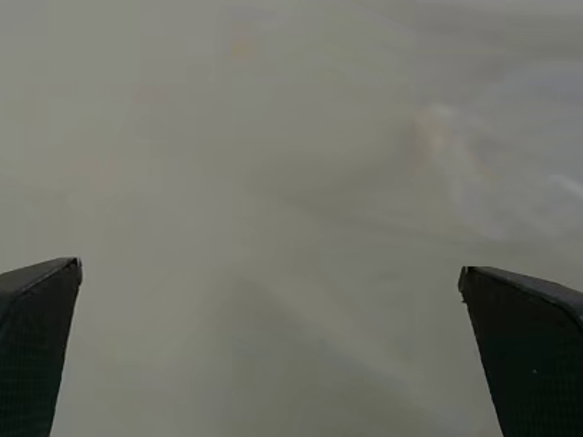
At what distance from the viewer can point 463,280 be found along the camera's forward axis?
107 mm

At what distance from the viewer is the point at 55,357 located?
0.267ft

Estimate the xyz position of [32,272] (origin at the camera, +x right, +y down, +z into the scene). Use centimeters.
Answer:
(-3.9, 0.8, 8.1)

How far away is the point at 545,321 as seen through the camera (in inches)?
3.11

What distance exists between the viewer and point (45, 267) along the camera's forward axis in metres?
0.086

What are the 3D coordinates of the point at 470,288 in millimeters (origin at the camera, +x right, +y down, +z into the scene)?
(31, 13, 103)

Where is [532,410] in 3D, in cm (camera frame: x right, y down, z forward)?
(3.4, 2.7, 8.1)

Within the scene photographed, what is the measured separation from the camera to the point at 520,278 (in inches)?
3.69

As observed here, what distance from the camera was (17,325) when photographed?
67mm

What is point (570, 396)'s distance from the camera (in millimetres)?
73

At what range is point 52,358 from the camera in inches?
3.14

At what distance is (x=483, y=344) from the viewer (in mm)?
96
